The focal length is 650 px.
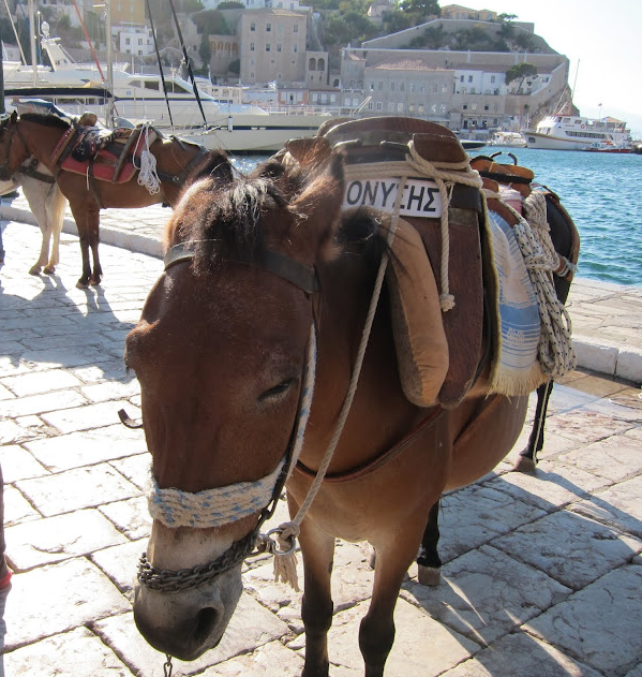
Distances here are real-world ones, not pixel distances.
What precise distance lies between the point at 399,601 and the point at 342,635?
13.9 inches

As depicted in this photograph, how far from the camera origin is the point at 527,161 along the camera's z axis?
208 feet

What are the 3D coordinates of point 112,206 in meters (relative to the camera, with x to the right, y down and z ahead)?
(-2.42, -1.53, 7.52)

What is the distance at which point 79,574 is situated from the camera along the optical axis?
2842 millimetres

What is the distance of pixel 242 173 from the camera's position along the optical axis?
5.24 feet

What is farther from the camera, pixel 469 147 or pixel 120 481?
pixel 469 147

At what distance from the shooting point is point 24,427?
4243 millimetres

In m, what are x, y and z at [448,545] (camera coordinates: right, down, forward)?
(0.63, 1.03, 3.22)

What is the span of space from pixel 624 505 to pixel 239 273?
3.11 metres

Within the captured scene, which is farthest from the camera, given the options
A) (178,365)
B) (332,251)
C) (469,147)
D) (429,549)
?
(469,147)

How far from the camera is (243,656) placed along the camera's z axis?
243cm

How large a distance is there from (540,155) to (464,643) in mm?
79504

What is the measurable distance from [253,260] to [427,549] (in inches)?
80.2

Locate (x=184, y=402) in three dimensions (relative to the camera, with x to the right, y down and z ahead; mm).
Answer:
(-264, 125, 1260)

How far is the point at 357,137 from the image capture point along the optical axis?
6.41 ft

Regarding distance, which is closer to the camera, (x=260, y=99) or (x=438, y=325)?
(x=438, y=325)

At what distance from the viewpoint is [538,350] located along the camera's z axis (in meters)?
2.49

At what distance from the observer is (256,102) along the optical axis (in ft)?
210

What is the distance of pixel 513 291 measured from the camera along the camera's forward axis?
7.93ft

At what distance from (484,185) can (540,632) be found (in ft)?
6.10

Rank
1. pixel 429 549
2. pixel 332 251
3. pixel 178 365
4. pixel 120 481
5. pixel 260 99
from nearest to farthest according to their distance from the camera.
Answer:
pixel 178 365 < pixel 332 251 < pixel 429 549 < pixel 120 481 < pixel 260 99

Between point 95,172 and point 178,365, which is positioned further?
point 95,172

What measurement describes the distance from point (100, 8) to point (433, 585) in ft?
61.6
